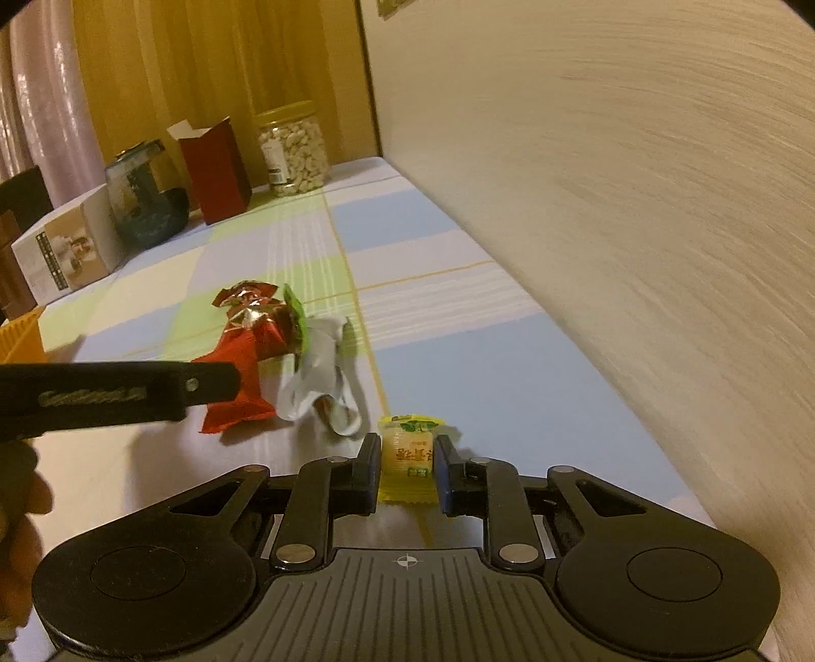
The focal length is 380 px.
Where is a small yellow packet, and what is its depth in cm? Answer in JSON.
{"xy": [410, 451], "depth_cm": 13.3}
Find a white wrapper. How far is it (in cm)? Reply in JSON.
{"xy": [324, 376], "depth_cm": 19.7}
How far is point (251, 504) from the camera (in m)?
0.072
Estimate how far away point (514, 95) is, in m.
0.197
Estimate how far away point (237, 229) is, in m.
0.455
